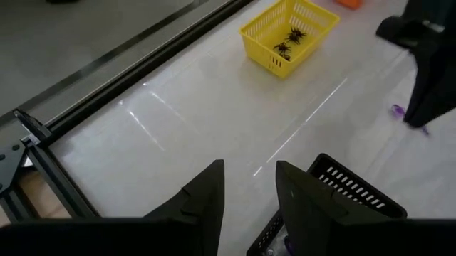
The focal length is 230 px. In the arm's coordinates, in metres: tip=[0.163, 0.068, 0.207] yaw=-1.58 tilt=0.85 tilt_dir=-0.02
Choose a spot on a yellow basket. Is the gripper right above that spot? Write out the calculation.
Yellow basket: pixel (292, 13)
Spot straight below the gripper: (235, 225)
Gap right in the picture ≈ 0.115 m
Gap up in the picture ≈ 0.389 m
Picture right, in the arm's axes = (cos(yaw), sin(yaw)) = (cos(-1.58), sin(-1.58)) = (-0.009, -1.000)
Picture up, in the arm's axes = (-sin(yaw), cos(yaw)) = (1.000, -0.009)
Move = gap right × picture right + gap up × picture up = 0.115 × (-0.009, -1.000) + 0.389 × (1.000, -0.009) = (0.388, -0.119) m
Goal = tip + move = (0.163, 0.068) + (0.388, -0.119) = (0.551, -0.051) m
Distance to move = √(0.388² + (-0.119)²) = 0.406 m
Lined up (within 0.02 m)? 0.406 ≥ 0.02, so no
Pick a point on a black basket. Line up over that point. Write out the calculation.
Black basket: pixel (326, 170)
Spot straight below the gripper: (235, 225)
Gap right in the picture ≈ 0.117 m
Gap up in the picture ≈ 0.063 m
Picture right, in the arm's axes = (cos(yaw), sin(yaw)) = (cos(-1.58), sin(-1.58)) = (-0.009, -1.000)
Picture up, in the arm's axes = (-sin(yaw), cos(yaw)) = (1.000, -0.009)
Move = gap right × picture right + gap up × picture up = 0.117 × (-0.009, -1.000) + 0.063 × (1.000, -0.009) = (0.062, -0.118) m
Goal = tip + move = (0.163, 0.068) + (0.062, -0.118) = (0.225, -0.050) m
Distance to move = √(0.062² + (-0.118)²) = 0.133 m
Lined up before the move (within 0.02 m)? 0.133 ≥ 0.02, so no
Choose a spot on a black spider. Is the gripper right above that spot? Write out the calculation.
Black spider: pixel (281, 46)
Spot straight below the gripper: (235, 225)
Gap right in the picture ≈ 0.090 m
Gap up in the picture ≈ 0.319 m
Picture right, in the arm's axes = (cos(yaw), sin(yaw)) = (cos(-1.58), sin(-1.58)) = (-0.009, -1.000)
Picture up, in the arm's axes = (-sin(yaw), cos(yaw)) = (1.000, -0.009)
Move = gap right × picture right + gap up × picture up = 0.090 × (-0.009, -1.000) + 0.319 × (1.000, -0.009) = (0.318, -0.093) m
Goal = tip + move = (0.163, 0.068) + (0.318, -0.093) = (0.481, -0.025) m
Distance to move = √(0.318² + (-0.093)²) = 0.331 m
Lined up (within 0.02 m)? 0.331 ≥ 0.02, so no
